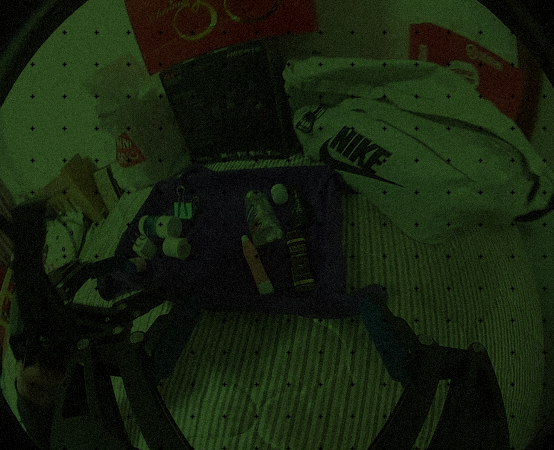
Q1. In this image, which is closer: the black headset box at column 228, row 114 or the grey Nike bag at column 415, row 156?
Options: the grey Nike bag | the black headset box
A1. the grey Nike bag

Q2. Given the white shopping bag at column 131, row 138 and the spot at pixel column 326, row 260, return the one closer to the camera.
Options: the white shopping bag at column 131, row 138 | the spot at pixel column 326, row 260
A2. the spot at pixel column 326, row 260

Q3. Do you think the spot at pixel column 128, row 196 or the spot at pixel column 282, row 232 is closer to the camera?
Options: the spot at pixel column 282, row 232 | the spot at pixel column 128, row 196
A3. the spot at pixel column 282, row 232

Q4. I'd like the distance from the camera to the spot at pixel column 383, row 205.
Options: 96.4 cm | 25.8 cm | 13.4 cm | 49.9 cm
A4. 25.8 cm

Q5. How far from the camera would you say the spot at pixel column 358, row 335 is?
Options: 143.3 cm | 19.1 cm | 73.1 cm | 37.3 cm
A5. 19.1 cm

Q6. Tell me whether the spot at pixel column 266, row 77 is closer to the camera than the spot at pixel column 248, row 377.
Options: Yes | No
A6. No

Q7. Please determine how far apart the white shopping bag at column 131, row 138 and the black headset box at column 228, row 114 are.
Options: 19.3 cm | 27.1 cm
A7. 19.3 cm

